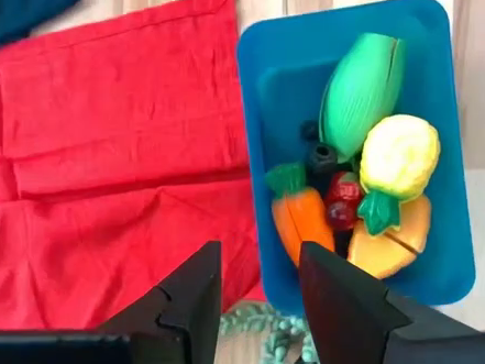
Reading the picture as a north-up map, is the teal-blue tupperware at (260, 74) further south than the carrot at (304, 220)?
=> No
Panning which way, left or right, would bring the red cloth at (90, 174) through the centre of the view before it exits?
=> Left
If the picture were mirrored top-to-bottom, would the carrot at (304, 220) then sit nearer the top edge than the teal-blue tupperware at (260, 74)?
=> Yes
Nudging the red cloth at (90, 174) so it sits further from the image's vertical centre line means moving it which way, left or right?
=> Left
